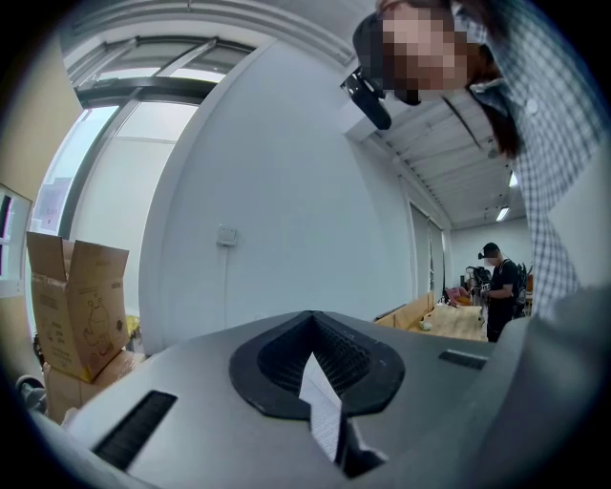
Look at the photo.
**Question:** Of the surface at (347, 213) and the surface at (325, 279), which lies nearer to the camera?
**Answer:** the surface at (325, 279)

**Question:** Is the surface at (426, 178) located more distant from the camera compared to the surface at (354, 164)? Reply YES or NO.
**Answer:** YES

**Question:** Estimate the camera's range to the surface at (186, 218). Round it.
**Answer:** about 51 cm

